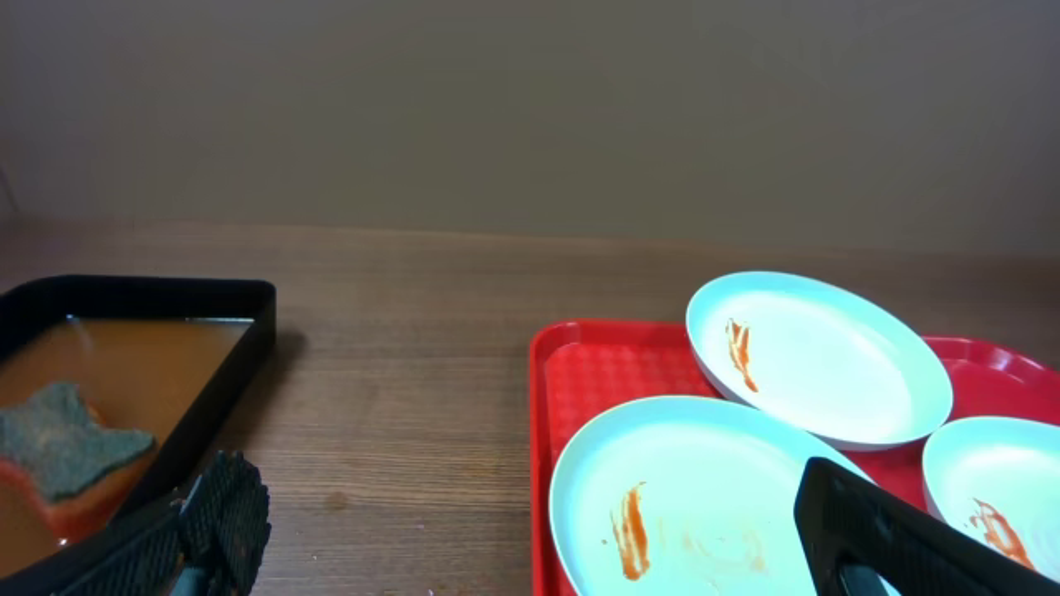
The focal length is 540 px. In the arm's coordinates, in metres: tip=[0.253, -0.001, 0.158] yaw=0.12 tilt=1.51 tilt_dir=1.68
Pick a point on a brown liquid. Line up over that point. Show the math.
Brown liquid: pixel (141, 365)
Where the gripper would land: below the image
Gap right in the image ≈ -0.261 m
Gap up in the image ≈ 0.235 m
Image right, in the arm's axes = (cos(yaw), sin(yaw)) = (cos(0.12), sin(0.12)) = (0.993, 0.120)
Image up, in the arm's axes = (-sin(yaw), cos(yaw)) = (-0.120, 0.993)
Move = gap right × image right + gap up × image up = -0.261 × (0.993, 0.120) + 0.235 × (-0.120, 0.993) = (-0.287, 0.202) m
Goal = tip + move = (0.253, -0.001) + (-0.287, 0.202) = (-0.034, 0.201) m
Distance to move = √((-0.287)² + 0.202²) = 0.351 m
Already lined up (within 0.02 m)? 0.351 ≥ 0.02, so no
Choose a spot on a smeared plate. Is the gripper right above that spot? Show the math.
Smeared plate: pixel (845, 373)
Where the gripper would land: below the image
Gap right in the image ≈ 0.250 m
Gap up in the image ≈ 0.257 m
Image right, in the arm's axes = (cos(yaw), sin(yaw)) = (cos(0.12), sin(0.12)) = (0.993, 0.120)
Image up, in the arm's axes = (-sin(yaw), cos(yaw)) = (-0.120, 0.993)
Move = gap right × image right + gap up × image up = 0.250 × (0.993, 0.120) + 0.257 × (-0.120, 0.993) = (0.217, 0.285) m
Goal = tip + move = (0.253, -0.001) + (0.217, 0.285) = (0.470, 0.284) m
Distance to move = √(0.217² + 0.285²) = 0.358 m
Lined up (within 0.02 m)? 0.358 ≥ 0.02, so no
